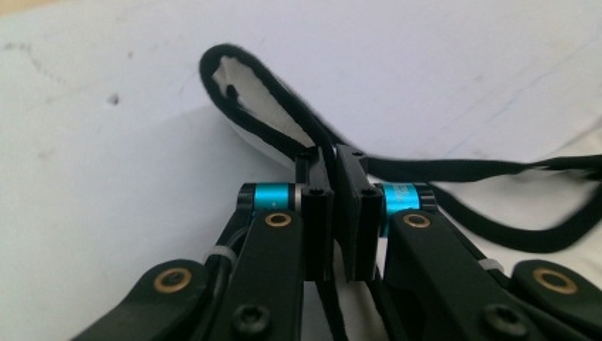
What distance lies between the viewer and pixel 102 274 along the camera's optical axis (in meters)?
0.104

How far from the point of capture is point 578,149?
0.157 metres

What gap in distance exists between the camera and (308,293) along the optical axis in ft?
0.300

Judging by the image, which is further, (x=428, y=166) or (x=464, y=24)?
(x=464, y=24)

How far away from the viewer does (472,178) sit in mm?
140

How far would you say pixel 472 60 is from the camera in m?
0.190

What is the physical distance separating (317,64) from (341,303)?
128mm

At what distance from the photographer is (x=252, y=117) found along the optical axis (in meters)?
0.132

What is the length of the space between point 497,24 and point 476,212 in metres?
0.162

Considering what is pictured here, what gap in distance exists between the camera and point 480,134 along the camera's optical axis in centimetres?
15.6

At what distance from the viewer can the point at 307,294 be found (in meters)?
0.091

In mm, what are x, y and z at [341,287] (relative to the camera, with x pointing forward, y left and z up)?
(96, -13, -37)

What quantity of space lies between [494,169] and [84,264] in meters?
0.173

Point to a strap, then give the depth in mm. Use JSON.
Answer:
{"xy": [284, 128], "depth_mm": 127}

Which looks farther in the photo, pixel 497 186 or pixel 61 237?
pixel 497 186

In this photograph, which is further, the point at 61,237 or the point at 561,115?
the point at 561,115

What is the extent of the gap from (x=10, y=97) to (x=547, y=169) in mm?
255

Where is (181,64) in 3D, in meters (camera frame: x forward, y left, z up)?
(0.164, 0.064, 0.056)
